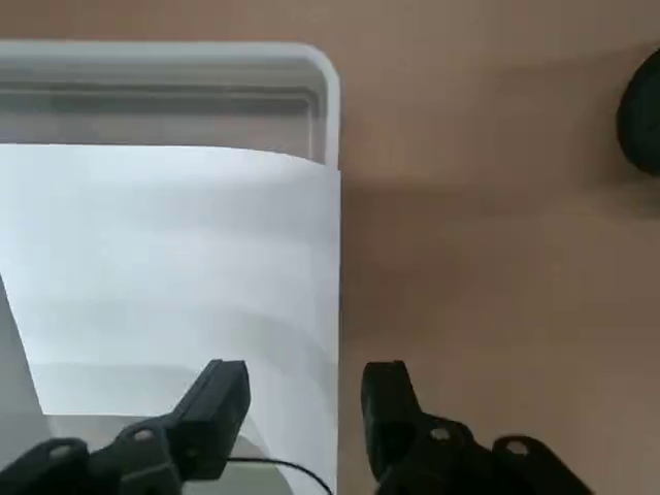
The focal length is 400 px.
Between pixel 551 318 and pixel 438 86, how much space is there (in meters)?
0.181

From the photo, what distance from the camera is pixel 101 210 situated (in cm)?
25.7

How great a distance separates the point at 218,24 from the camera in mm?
220

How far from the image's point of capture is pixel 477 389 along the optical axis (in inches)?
12.07

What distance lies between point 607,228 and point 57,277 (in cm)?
37.5

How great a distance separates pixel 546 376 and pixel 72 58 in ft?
1.138

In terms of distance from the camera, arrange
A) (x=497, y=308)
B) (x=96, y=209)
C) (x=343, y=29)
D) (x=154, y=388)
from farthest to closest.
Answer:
(x=154, y=388) > (x=497, y=308) > (x=96, y=209) > (x=343, y=29)

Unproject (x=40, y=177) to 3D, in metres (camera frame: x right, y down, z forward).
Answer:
(-0.184, -0.047, 0.249)

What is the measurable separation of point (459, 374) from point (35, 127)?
0.329 metres

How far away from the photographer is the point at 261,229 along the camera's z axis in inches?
10.21

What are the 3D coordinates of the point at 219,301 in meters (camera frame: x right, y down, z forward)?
(-0.080, 0.035, 0.279)

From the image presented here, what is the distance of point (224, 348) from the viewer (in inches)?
11.49

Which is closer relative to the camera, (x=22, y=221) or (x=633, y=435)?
(x=22, y=221)

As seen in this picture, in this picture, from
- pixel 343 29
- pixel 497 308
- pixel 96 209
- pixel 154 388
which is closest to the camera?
pixel 343 29

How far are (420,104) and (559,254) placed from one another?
13.8 centimetres

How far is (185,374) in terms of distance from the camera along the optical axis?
0.303 m

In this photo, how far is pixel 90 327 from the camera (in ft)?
0.946

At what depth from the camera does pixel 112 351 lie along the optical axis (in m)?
0.296

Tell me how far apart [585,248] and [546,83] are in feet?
0.367

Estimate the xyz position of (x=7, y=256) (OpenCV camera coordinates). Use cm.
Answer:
(-22.1, 0.3, 26.8)

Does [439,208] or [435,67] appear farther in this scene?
[439,208]

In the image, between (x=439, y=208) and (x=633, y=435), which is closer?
(x=439, y=208)

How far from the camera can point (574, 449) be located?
0.328m
